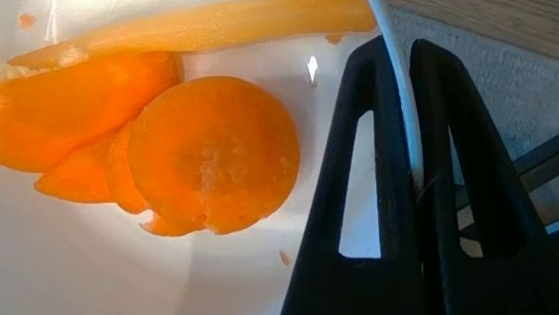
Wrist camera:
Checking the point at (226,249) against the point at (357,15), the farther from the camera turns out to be the point at (226,249).
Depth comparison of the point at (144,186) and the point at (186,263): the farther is the point at (186,263).
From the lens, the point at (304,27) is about 13.1 cm away.
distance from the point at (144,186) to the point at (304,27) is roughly 4.8 cm
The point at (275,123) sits 14.3 cm from the camera.
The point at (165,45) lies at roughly 14.2 cm from the camera.
